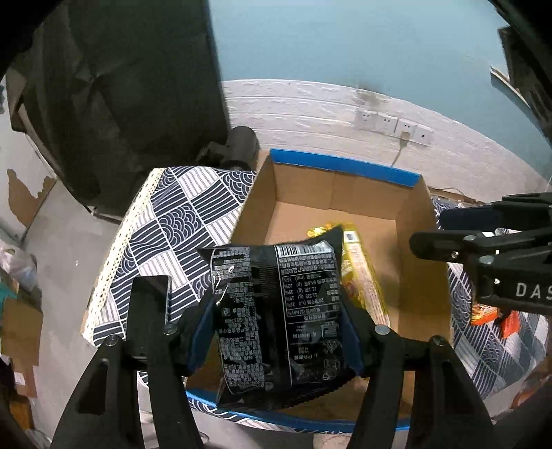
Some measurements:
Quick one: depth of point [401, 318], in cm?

About 24 cm from the camera.

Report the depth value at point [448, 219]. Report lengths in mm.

The depth is 131 mm.

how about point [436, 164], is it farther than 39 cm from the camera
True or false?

true

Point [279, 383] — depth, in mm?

It's 88 mm away.

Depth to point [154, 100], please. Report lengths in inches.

15 in or so.

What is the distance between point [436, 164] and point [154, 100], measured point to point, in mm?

It's about 1061 mm.

